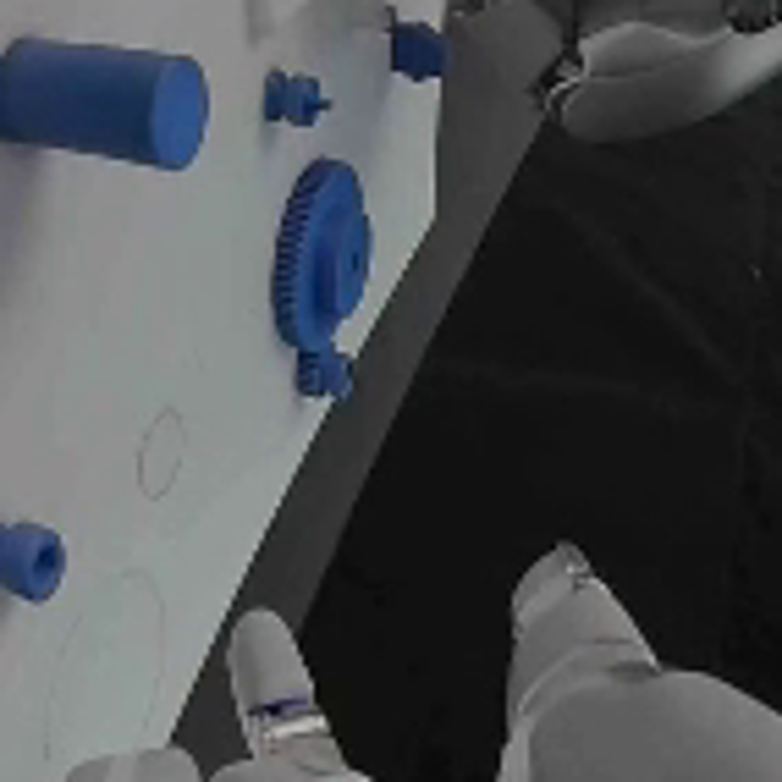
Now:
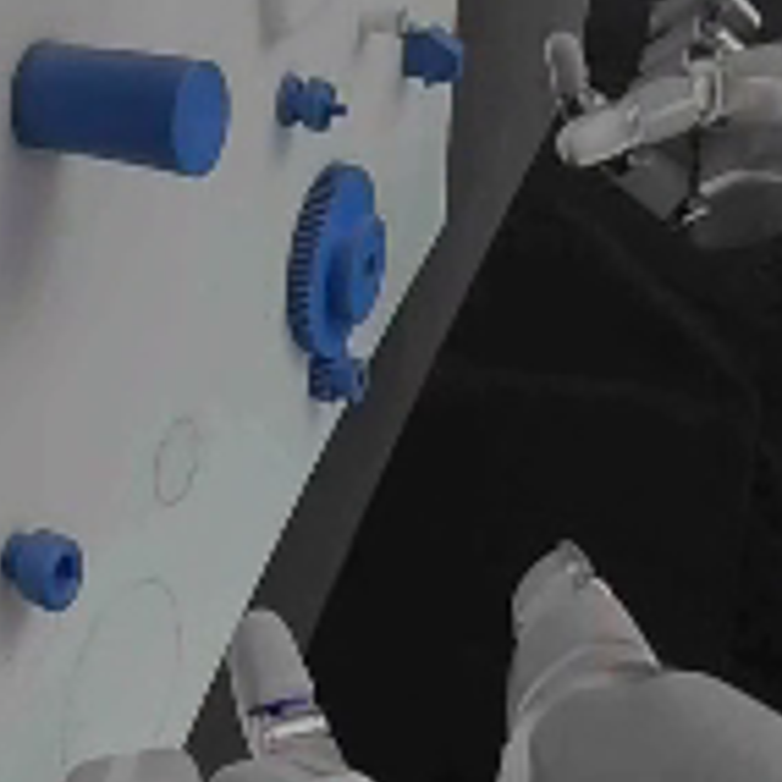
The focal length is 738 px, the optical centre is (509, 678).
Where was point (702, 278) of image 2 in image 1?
[693, 273]
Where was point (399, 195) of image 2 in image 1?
[386, 191]
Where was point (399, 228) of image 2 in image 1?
[386, 224]
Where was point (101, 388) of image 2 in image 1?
[85, 381]
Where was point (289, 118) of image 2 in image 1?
[273, 113]
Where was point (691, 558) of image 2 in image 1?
[681, 556]
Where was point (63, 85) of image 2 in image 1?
[43, 80]
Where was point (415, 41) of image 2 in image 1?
[402, 36]
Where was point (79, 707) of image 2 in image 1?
[64, 699]
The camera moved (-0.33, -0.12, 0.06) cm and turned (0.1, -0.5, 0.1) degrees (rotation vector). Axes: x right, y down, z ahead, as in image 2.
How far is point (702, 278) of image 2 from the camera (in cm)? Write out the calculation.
Match in image 1: (693, 273)
Lens distortion: too large to triangulate
Depth by eye ≈ 103.5 cm
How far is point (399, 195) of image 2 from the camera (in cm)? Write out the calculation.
Match in image 1: (386, 191)
Lens distortion: too large to triangulate
Depth by eye ≈ 32.6 cm
